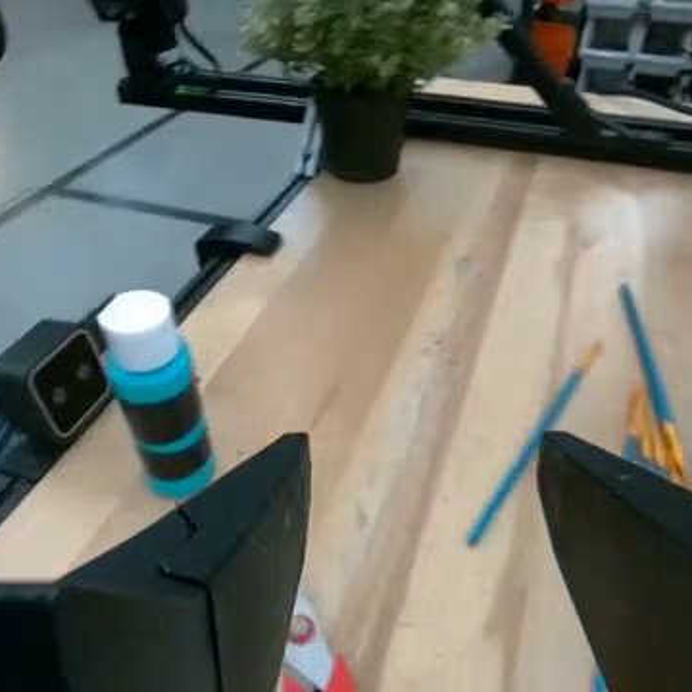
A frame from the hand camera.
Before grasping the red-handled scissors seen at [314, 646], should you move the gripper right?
no
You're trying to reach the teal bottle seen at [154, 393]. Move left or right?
left
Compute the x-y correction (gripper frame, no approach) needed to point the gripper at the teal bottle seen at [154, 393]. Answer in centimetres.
left 9.4 cm, down 5.0 cm
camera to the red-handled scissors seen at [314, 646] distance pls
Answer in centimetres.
23.7 cm
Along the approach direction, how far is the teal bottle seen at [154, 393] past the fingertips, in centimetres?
13.1 cm
